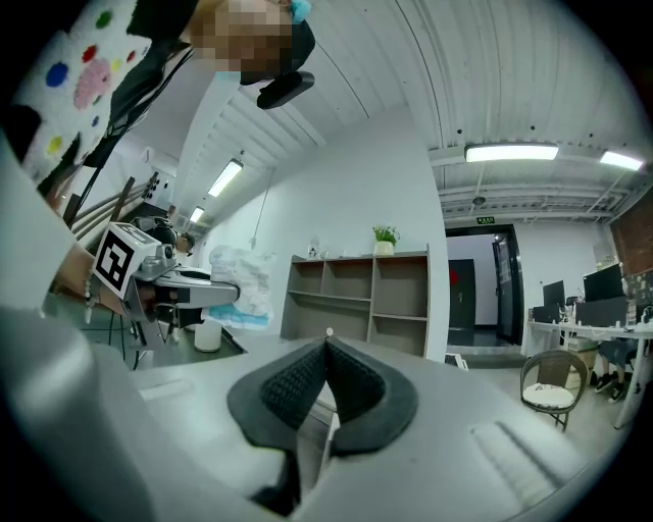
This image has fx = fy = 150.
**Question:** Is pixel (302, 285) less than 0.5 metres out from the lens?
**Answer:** no

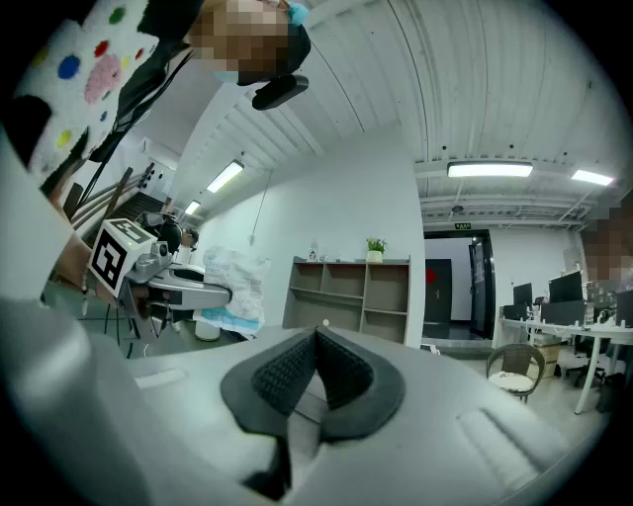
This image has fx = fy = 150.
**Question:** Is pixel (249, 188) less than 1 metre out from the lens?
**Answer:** no

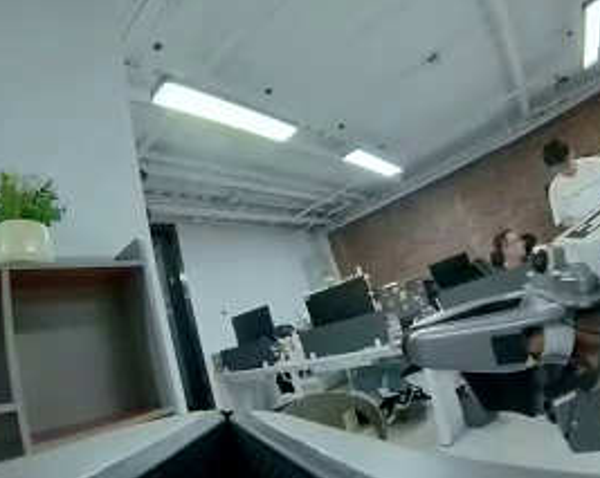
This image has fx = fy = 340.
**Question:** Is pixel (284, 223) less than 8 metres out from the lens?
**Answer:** yes

